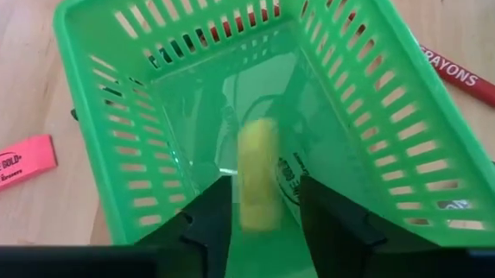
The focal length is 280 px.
1. Tell me the x, y, z offset in cm from the gripper's fingertips to the pink eraser, along camera axes x right, y down, z forward.
(-13.9, -0.4, 4.4)
